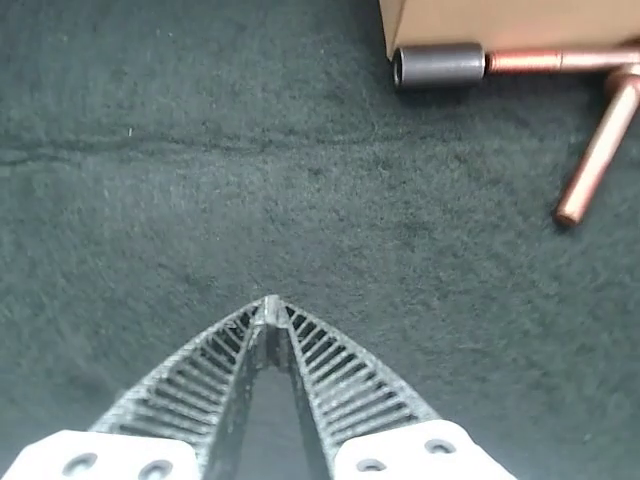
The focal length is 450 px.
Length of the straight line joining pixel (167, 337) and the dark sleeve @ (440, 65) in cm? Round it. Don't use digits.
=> Fourteen centimetres
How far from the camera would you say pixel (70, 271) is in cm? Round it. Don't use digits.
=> Sixteen centimetres
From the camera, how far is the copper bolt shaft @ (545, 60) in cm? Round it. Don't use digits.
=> Eighteen centimetres
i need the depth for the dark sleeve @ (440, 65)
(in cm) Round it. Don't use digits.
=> Seventeen centimetres
